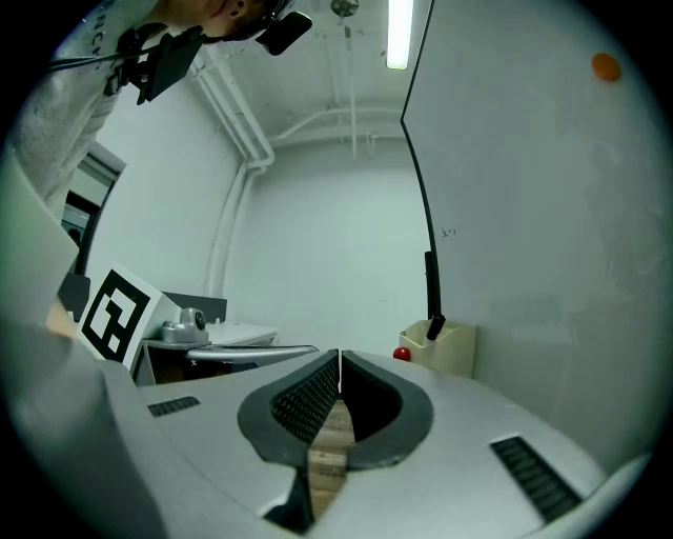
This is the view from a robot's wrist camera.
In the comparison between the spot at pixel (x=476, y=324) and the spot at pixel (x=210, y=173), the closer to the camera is the spot at pixel (x=476, y=324).
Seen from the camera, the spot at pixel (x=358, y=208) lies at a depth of 1.73 metres.
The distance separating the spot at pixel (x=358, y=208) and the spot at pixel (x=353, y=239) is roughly 0.37 metres.
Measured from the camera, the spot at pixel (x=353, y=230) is 1.69 metres away.
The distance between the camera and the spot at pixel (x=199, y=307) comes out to 1.23 metres.
